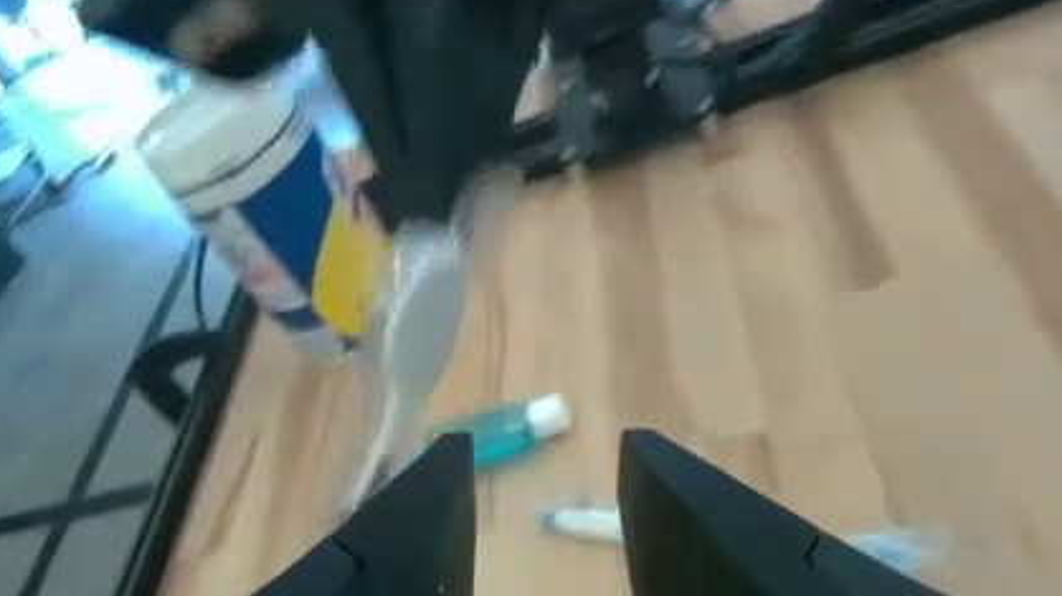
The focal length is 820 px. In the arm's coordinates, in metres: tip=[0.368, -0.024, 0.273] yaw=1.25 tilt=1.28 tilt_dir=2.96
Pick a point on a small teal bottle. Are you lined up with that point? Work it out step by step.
Small teal bottle: at (510, 429)
Going straight down, the gripper lands: below the image
Offset right in the image ≈ -0.111 m
Offset up in the image ≈ 0.260 m
Image right, in the arm's axes = (cos(yaw), sin(yaw)) = (cos(1.25), sin(1.25)) = (0.315, 0.949)
Image up, in the arm's axes = (-sin(yaw), cos(yaw)) = (-0.949, 0.315)
Move = offset right × image right + offset up × image up = -0.111 × (0.315, 0.949) + 0.260 × (-0.949, 0.315) = (-0.282, -0.023) m
Target = tip + move = (0.368, -0.024) + (-0.282, -0.023) = (0.086, -0.047) m
Distance to move = √((-0.282)² + (-0.023)²) = 0.283 m
Lined up (within 0.02 m)? 0.283 ≥ 0.02, so no
